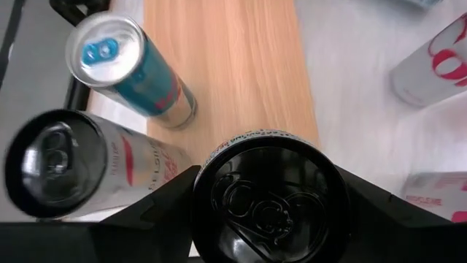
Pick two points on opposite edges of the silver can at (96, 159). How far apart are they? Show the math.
Real size ≈ 4.7 cm
Endpoints: (93, 115), (100, 209)
Apparent size = √((100 - 93)² + (209 - 115)²) = 94 px
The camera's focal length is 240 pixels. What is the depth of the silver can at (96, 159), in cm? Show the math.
Distance = focal length × real size / apparent size = 240 × 4.7 / 94 = 12.0 cm
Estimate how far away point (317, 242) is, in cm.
7.6
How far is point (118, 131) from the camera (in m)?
0.128
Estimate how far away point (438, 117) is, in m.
0.291
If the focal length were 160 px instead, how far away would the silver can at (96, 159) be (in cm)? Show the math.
Distance = focal length × real size / apparent size = 160 × 4.7 / 94 = 8.0 cm
